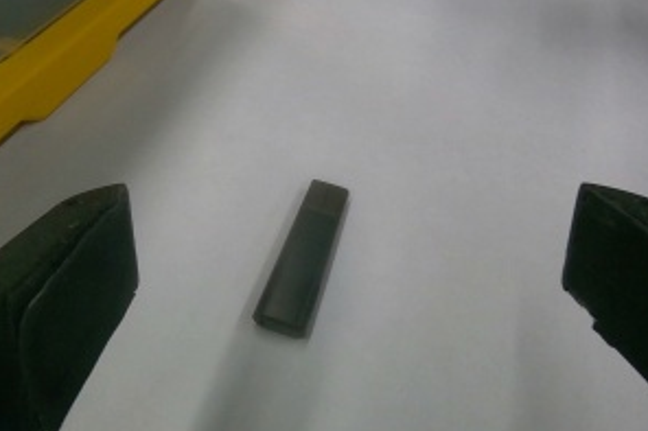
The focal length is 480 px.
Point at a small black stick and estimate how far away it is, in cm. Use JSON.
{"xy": [303, 257], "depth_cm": 17.1}
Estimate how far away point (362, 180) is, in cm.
20.1
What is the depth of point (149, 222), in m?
0.181
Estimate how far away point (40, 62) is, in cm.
19.7
